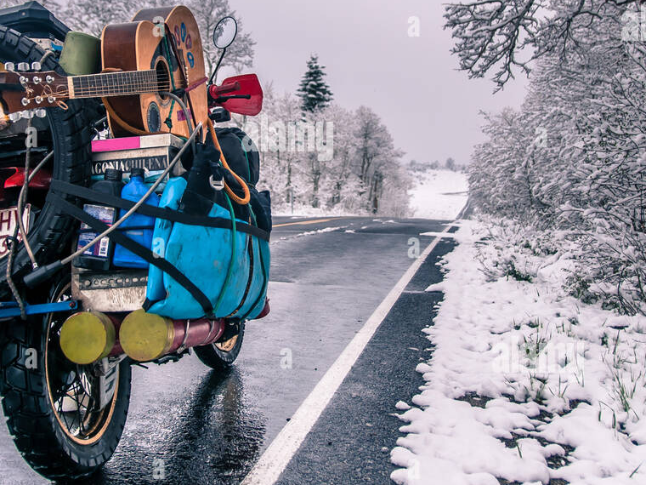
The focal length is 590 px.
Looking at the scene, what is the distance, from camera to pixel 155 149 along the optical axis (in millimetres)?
2764

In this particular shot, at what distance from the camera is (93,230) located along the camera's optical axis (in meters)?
2.76

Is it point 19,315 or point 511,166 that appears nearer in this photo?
point 19,315

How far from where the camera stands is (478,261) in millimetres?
12648

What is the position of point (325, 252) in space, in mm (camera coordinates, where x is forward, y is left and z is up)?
(13399, -44, -195)

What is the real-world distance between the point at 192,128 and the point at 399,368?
118 inches

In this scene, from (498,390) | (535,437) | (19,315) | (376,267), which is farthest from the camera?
(376,267)

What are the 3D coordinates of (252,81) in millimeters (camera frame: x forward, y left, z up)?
(3580, 447, 1010)

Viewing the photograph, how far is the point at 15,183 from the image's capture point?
9.28 ft

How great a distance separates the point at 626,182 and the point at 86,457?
6.01m

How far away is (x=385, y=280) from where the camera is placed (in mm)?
10041

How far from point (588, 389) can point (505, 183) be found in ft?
56.1

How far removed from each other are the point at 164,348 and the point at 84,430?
930 millimetres

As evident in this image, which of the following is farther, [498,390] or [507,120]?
[507,120]

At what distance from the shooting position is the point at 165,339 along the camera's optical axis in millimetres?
2676

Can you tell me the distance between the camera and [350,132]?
62089mm

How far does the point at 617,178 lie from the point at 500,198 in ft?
53.1

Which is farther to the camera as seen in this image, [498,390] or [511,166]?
[511,166]

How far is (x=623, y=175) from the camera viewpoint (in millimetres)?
6582

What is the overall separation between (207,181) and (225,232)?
34 centimetres

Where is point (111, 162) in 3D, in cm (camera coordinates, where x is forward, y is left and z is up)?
(282, 104, 39)

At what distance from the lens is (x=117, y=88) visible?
271cm

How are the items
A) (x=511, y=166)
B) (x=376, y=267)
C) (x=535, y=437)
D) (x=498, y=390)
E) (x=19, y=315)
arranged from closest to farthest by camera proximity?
(x=19, y=315)
(x=535, y=437)
(x=498, y=390)
(x=376, y=267)
(x=511, y=166)
